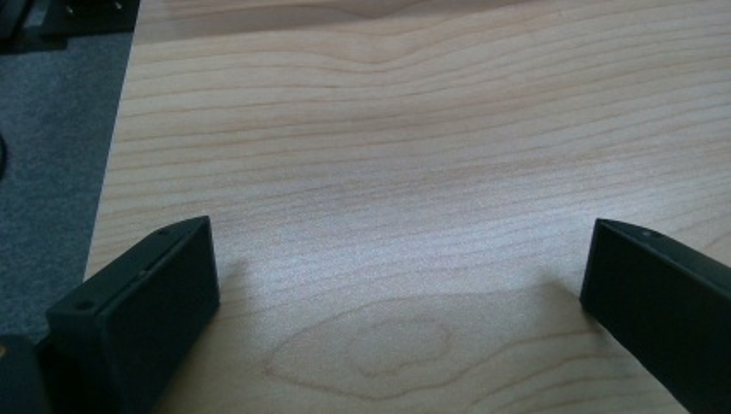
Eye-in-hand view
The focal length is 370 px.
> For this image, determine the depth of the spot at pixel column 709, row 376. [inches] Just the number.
2.4
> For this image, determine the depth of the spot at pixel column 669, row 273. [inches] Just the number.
2.6
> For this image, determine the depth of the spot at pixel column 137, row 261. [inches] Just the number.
2.6
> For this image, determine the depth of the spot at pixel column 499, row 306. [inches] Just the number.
3.8
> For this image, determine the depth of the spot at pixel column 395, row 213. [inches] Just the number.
4.3
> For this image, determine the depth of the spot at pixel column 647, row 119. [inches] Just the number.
4.9
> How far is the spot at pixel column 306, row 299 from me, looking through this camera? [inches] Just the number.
3.8
